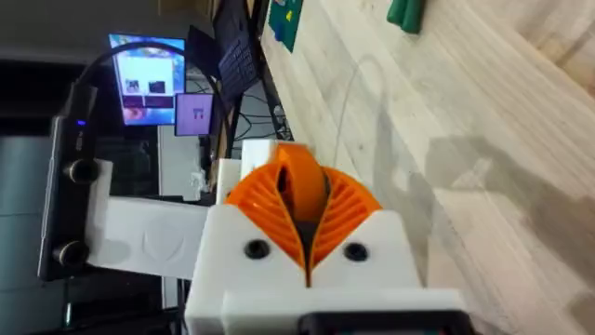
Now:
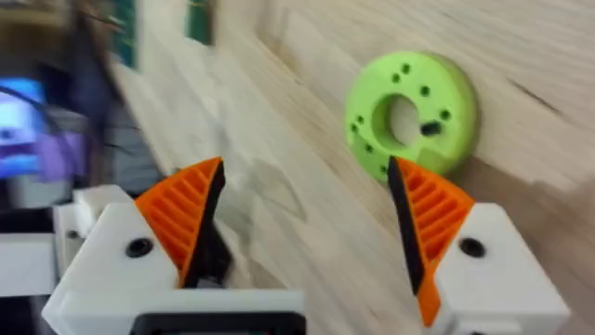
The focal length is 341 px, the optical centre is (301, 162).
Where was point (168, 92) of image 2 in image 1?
[327, 79]
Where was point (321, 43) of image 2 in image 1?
out of view
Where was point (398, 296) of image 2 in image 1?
out of view
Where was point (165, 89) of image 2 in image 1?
[324, 76]
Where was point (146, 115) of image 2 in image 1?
[292, 99]
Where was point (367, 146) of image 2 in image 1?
out of view
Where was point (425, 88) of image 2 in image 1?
out of view
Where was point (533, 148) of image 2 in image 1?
out of view
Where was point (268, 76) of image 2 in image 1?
[520, 92]
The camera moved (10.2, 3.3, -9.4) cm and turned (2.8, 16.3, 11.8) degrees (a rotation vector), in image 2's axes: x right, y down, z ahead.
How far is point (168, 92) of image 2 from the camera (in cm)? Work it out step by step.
Match in image 1: (327, 79)
Lens distortion: small
Corrected for the turn = (327, 79) rotated by (-2.8, -16.3, -11.8) degrees = (213, 101)
Disparity in x = 213 − 168 = 45 px
Pixels from centre = 213 − 301 = -88 px
Depth = (focal length × move right − pixels from centre × move ahead) ÷ disparity = (341 × 10.2 − (-88) × (-9.4)) ÷ 45 = (3478.2 − 827.2) ÷ 45 = 2651 ÷ 45 = 58.9 cm
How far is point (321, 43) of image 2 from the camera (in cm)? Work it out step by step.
Match in image 1: out of view, so can't triangulate
Depth by eye ≈ 29.2 cm
